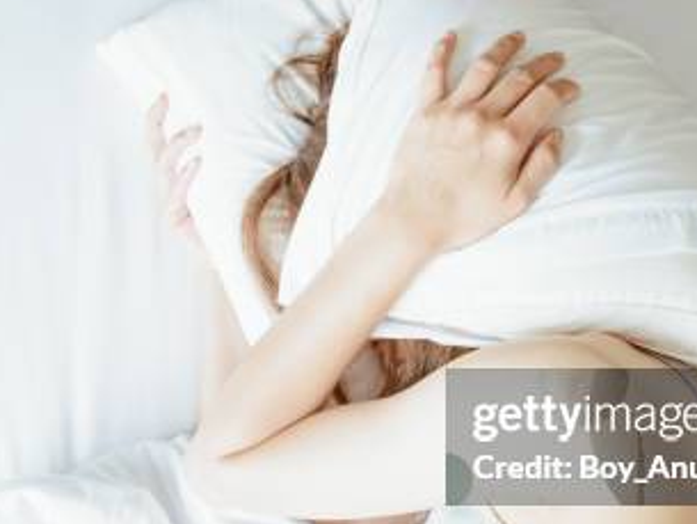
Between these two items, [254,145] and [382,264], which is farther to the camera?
[254,145]

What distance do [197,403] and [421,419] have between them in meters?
0.32

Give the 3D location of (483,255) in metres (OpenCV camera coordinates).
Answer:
(0.09, 0.00, 0.69)

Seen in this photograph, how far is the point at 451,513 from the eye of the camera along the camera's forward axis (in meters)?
0.73

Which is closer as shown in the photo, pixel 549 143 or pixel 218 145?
pixel 549 143

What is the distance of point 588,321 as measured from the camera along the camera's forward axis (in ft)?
2.25

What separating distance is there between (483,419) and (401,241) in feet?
0.41

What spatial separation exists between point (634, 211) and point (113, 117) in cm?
55

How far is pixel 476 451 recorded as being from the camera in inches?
27.2

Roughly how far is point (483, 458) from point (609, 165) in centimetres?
21

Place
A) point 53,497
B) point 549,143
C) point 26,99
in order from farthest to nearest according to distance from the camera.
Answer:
1. point 26,99
2. point 53,497
3. point 549,143

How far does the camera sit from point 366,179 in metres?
0.74

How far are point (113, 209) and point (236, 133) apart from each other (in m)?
0.16

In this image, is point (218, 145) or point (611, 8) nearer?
point (218, 145)

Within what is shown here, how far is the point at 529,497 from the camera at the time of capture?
27.5 inches

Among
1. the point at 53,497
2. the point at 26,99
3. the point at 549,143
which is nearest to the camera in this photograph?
the point at 549,143

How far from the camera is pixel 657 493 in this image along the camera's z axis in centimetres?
66

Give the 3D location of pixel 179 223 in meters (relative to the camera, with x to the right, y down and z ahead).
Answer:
(-0.15, -0.04, 0.96)

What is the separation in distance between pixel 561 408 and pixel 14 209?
562 mm

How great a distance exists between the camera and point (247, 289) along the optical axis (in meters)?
0.86

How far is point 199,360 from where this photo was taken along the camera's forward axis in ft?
3.11

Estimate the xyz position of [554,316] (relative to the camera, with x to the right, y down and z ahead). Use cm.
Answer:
(13, 4, 68)

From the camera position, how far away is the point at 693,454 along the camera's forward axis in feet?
2.25
